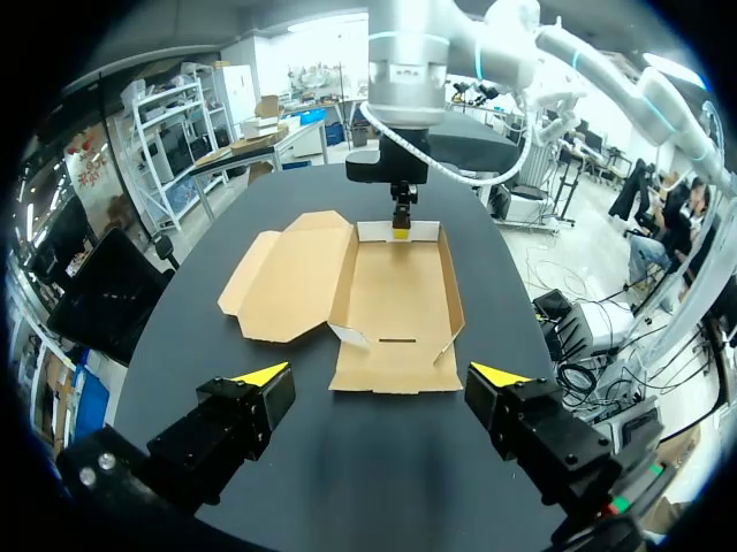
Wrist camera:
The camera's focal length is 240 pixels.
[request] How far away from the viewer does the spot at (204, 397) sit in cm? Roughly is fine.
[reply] 6 centimetres
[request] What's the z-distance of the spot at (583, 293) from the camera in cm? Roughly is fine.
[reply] 122 centimetres
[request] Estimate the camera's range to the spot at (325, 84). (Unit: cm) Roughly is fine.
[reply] 316 centimetres
